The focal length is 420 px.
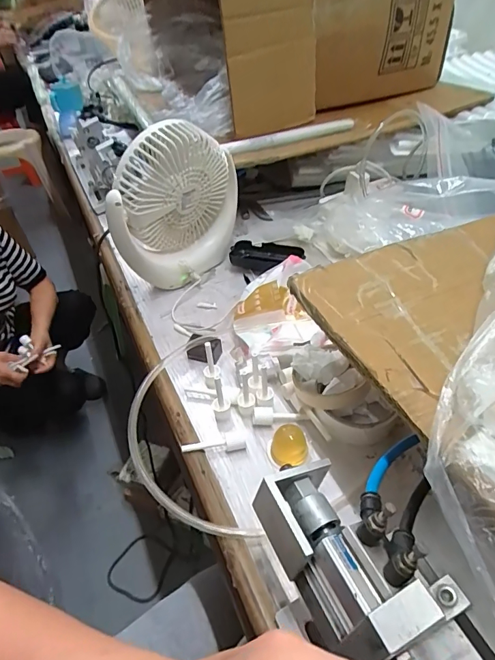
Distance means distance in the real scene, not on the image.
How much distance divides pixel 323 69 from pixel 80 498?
45.87 inches

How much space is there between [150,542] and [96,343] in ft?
2.55

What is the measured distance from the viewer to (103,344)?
1614 mm

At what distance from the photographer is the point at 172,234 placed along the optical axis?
0.60 metres

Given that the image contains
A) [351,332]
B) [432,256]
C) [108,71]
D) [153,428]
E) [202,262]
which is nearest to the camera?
[351,332]

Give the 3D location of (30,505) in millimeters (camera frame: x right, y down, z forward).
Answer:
(-591, 478, 1155)

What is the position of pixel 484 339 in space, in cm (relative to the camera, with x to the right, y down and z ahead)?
(14.9, 0.6, 26.7)

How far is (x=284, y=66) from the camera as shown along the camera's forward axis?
2.277 ft

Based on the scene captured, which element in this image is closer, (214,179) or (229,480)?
(229,480)

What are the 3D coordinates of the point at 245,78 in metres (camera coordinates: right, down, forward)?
(-0.004, -0.395, 0.665)

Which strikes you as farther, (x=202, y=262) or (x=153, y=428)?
(x=153, y=428)

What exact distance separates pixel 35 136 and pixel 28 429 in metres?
1.46

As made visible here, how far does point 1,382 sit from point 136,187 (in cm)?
61.5

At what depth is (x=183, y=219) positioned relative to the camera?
0.59 meters

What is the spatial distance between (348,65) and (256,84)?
0.19 meters

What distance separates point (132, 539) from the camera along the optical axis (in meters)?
1.09

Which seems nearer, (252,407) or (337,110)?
(252,407)

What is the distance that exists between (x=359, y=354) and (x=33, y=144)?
85.34 inches

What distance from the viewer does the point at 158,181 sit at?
0.54 metres

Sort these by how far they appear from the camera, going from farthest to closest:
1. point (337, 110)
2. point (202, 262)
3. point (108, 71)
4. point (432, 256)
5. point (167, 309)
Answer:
point (108, 71) > point (337, 110) > point (202, 262) > point (167, 309) > point (432, 256)

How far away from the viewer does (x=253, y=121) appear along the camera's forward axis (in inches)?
28.34

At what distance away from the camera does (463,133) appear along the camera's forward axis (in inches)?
29.44

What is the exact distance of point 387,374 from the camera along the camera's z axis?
12.03 inches
